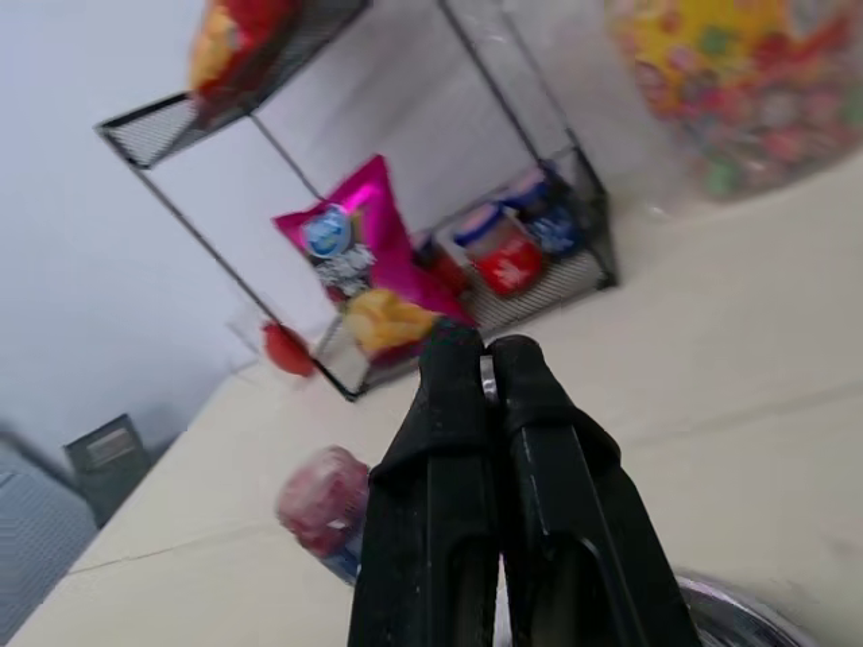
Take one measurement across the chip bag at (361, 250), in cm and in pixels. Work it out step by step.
Real size ≈ 16.6 cm
Edges: (332, 195), (412, 345)
Apparent size = sqrt((412 - 332)^2 + (345 - 195)^2) = 170 px
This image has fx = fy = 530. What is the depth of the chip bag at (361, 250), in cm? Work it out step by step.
Distance = focal length * real size / apparent size = 530 * 16.6 / 170 = 51.8 cm
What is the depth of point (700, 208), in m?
0.43
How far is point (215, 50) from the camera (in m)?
0.40
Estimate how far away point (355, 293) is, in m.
0.51
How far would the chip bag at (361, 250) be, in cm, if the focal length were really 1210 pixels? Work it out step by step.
Distance = focal length * real size / apparent size = 1210 * 16.6 / 170 = 118.2 cm
